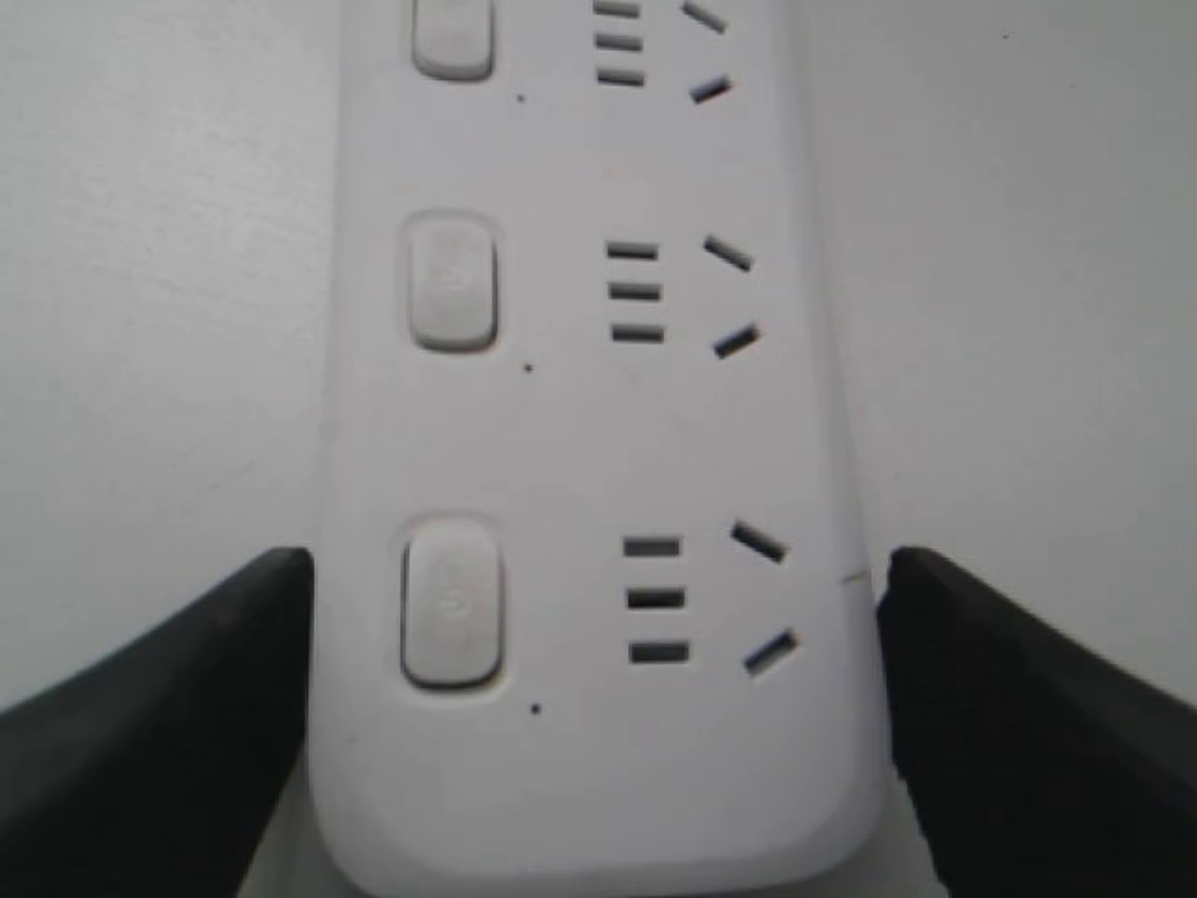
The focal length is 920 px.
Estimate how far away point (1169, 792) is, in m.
0.067
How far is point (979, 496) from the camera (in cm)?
15.6
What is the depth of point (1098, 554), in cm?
15.6
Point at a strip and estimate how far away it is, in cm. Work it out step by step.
Location: (599, 376)
Edge pixels: (324, 449), (848, 449)
Size in pixels = 848 - 324 = 524 px
Real size ≈ 6.9 cm
Depth = focal length · real size / size in pixels = 920 · 6.9 / 524 = 12.1 cm
